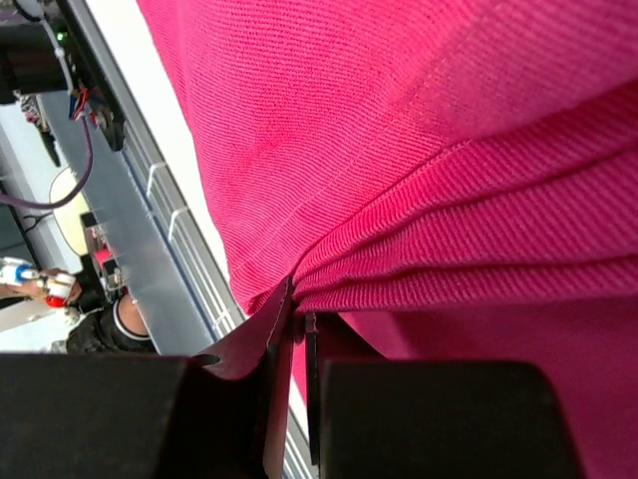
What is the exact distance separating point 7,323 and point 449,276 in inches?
53.85

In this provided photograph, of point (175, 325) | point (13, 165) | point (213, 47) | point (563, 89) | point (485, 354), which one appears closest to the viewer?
point (563, 89)

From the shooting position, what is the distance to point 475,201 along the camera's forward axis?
0.082m

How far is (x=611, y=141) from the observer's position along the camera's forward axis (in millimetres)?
64

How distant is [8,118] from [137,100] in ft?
7.991

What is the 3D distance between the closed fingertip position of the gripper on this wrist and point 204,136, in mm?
73

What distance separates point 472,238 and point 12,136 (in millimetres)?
2689

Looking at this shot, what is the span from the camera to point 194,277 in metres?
0.370

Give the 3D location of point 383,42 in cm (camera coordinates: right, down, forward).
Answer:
(1.4, -4.5, 8.7)

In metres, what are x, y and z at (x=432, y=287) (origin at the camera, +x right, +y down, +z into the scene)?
(0.026, 0.010, 0.091)

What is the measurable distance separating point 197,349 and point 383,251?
43.1 centimetres

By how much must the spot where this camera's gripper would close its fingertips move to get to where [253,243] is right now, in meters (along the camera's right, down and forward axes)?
(-0.019, -0.017, 0.002)

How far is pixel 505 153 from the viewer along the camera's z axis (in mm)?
76

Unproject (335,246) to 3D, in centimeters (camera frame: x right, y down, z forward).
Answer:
(0.4, 0.0, 11.0)

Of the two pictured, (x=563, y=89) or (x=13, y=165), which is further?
(x=13, y=165)

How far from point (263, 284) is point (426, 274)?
7.4 centimetres

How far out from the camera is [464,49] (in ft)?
0.224

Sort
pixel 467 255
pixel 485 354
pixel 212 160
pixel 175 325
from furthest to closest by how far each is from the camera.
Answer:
1. pixel 175 325
2. pixel 212 160
3. pixel 485 354
4. pixel 467 255

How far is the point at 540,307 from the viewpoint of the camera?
8.9 centimetres

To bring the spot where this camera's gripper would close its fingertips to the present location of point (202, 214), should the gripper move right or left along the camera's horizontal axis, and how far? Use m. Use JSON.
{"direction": "left", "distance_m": 0.078}

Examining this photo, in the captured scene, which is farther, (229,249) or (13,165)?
(13,165)

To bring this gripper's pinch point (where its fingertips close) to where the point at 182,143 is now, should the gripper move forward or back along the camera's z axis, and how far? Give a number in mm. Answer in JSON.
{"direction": "forward", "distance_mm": 108}

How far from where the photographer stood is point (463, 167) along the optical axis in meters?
0.082

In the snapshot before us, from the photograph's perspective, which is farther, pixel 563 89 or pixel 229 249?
pixel 229 249

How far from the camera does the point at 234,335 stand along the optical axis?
9.1 centimetres

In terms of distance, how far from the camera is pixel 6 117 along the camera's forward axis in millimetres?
2099

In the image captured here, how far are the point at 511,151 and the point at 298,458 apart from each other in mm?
316
